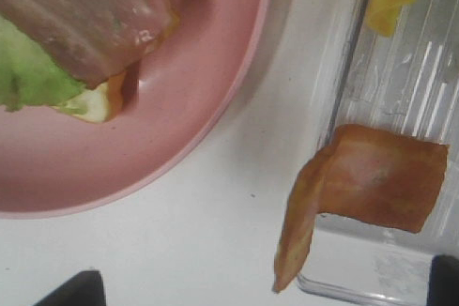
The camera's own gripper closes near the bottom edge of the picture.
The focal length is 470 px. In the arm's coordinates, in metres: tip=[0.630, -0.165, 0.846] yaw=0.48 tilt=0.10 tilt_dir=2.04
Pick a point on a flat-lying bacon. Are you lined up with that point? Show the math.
Flat-lying bacon: at (97, 17)
Going straight down, the gripper lands at: (254, 185)
Error right in the image ~ -0.057 m
Error up in the image ~ 0.071 m
Image right, in the arm's axes = (cos(yaw), sin(yaw)) = (cos(0.48), sin(0.48)) = (0.887, 0.462)
Image up, in the arm's axes = (-sin(yaw), cos(yaw)) = (-0.462, 0.887)
Move = error right * image right + error up * image up = -0.057 * (0.887, 0.462) + 0.071 * (-0.462, 0.887) = (-0.083, 0.037) m
New position = tip + move = (0.630, -0.165) + (-0.083, 0.037) = (0.547, -0.128) m
Length of the move = sqrt((-0.083)**2 + 0.037**2) = 0.091 m
Lined up (within 0.02 m)? 0.091 >= 0.02, so no
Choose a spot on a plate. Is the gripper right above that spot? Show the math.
Plate: at (32, 162)
Going straight down, the gripper lands at: (254, 185)
Error right in the image ~ -0.098 m
Error up in the image ~ 0.011 m
Image right, in the arm's axes = (cos(yaw), sin(yaw)) = (cos(0.48), sin(0.48)) = (0.887, 0.462)
Image up, in the arm's axes = (-sin(yaw), cos(yaw)) = (-0.462, 0.887)
Move = error right * image right + error up * image up = -0.098 * (0.887, 0.462) + 0.011 * (-0.462, 0.887) = (-0.092, -0.036) m
New position = tip + move = (0.630, -0.165) + (-0.092, -0.036) = (0.538, -0.201) m
Length of the move = sqrt((-0.092)**2 + (-0.036)**2) = 0.099 m
Lined up (within 0.02 m)? 0.099 >= 0.02, so no
